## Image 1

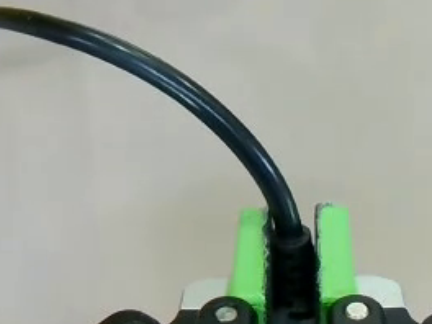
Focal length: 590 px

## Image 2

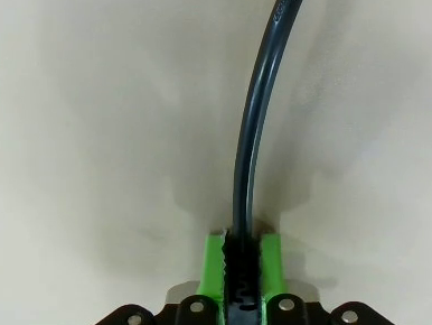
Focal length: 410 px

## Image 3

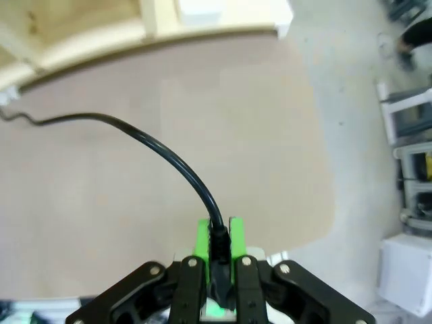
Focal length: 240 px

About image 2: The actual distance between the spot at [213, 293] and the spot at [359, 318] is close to 4 cm.
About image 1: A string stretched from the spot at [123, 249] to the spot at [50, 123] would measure 9 cm.
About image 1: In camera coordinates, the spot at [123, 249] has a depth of 38 cm.
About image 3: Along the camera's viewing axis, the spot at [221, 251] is 14 cm out.
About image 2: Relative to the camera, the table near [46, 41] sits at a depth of 13 cm.
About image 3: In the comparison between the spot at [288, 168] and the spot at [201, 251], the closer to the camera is the spot at [201, 251].
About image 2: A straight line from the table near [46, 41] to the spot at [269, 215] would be 10 cm long.
